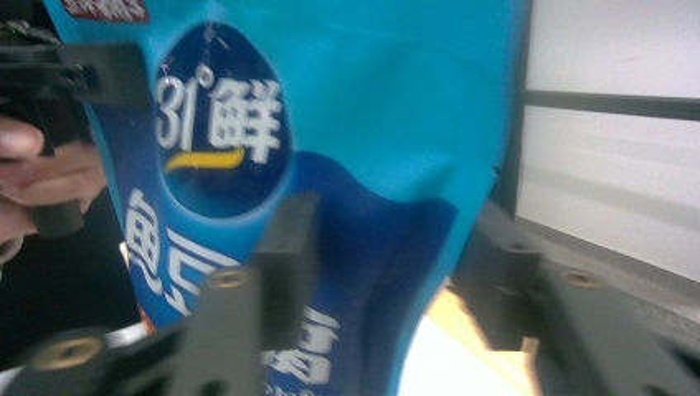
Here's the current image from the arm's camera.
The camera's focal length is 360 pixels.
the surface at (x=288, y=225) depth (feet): 0.3
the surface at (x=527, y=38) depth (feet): 4.9
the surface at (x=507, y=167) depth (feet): 5.6
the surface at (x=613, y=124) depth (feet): 4.3
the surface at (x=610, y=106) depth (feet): 3.0
